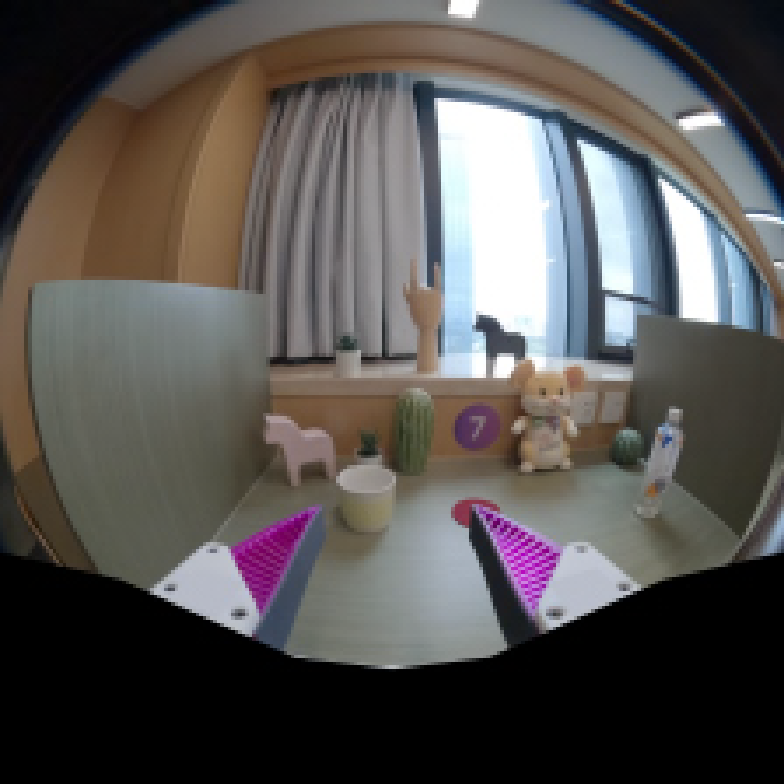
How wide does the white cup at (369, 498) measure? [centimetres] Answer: It measures about 8.7 cm.
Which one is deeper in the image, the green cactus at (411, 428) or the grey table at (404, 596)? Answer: Looks like the green cactus.
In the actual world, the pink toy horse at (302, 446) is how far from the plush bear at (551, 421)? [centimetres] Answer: Roughly 54.0 cm.
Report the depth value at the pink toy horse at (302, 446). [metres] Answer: Around 0.593 m.
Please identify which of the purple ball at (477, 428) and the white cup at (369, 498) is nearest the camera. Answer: The white cup is closest.
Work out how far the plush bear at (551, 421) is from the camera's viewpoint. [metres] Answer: Somewhere near 0.622 m.
